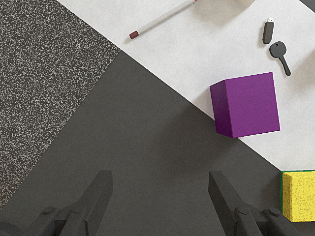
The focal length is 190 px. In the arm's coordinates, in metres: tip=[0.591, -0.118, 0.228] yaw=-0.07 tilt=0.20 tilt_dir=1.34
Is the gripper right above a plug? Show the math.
Plug: at (268, 31)
Where the gripper would land: (157, 142)
Error right in the image ≈ 0.172 m
Error up in the image ≈ 0.173 m
Image right, in the arm's axes = (cos(yaw), sin(yaw)) = (cos(-0.07), sin(-0.07)) = (0.998, -0.070)
Image up, in the arm's axes = (-sin(yaw), cos(yaw)) = (0.070, 0.998)
Move = error right × image right + error up × image up = 0.172 × (0.998, -0.070) + 0.173 × (0.070, 0.998) = (0.184, 0.161) m
Target = tip + move = (0.591, -0.118) + (0.184, 0.161) = (0.775, 0.043) m
Distance to move = √(0.184² + 0.161²) = 0.244 m
Lined up (within 0.02 m)? 0.244 ≥ 0.02, so no
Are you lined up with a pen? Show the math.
Pen: at (161, 18)
Where the gripper would land: (157, 142)
Error right in the image ≈ 0.008 m
Error up in the image ≈ 0.191 m
Image right, in the arm's axes = (cos(yaw), sin(yaw)) = (cos(-0.07), sin(-0.07)) = (0.998, -0.070)
Image up, in the arm's axes = (-sin(yaw), cos(yaw)) = (0.070, 0.998)
Move = error right × image right + error up × image up = 0.008 × (0.998, -0.070) + 0.191 × (0.070, 0.998) = (0.021, 0.190) m
Target = tip + move = (0.591, -0.118) + (0.021, 0.190) = (0.612, 0.072) m
Distance to move = √(0.021² + 0.190²) = 0.191 m
Lined up (within 0.02 m)? 0.191 ≥ 0.02, so no
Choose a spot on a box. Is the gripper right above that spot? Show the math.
Box: at (245, 105)
Where the gripper would land: (157, 142)
Error right in the image ≈ 0.110 m
Error up in the image ≈ 0.057 m
Image right, in the arm's axes = (cos(yaw), sin(yaw)) = (cos(-0.07), sin(-0.07)) = (0.998, -0.070)
Image up, in the arm's axes = (-sin(yaw), cos(yaw)) = (0.070, 0.998)
Move = error right × image right + error up × image up = 0.110 × (0.998, -0.070) + 0.057 × (0.070, 0.998) = (0.114, 0.049) m
Target = tip + move = (0.591, -0.118) + (0.114, 0.049) = (0.705, -0.069) m
Distance to move = √(0.114² + 0.049²) = 0.124 m
Lined up (within 0.02 m)? 0.124 ≥ 0.02, so no
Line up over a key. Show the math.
Key: at (279, 54)
Where the gripper would land: (157, 142)
Error right in the image ≈ 0.193 m
Error up in the image ≈ 0.138 m
Image right, in the arm's axes = (cos(yaw), sin(yaw)) = (cos(-0.07), sin(-0.07)) = (0.998, -0.070)
Image up, in the arm's axes = (-sin(yaw), cos(yaw)) = (0.070, 0.998)
Move = error right × image right + error up × image up = 0.193 × (0.998, -0.070) + 0.138 × (0.070, 0.998) = (0.202, 0.124) m
Target = tip + move = (0.591, -0.118) + (0.202, 0.124) = (0.793, 0.006) m
Distance to move = √(0.202² + 0.124²) = 0.237 m
Lined up already (within 0.02 m)? 0.237 ≥ 0.02, so no
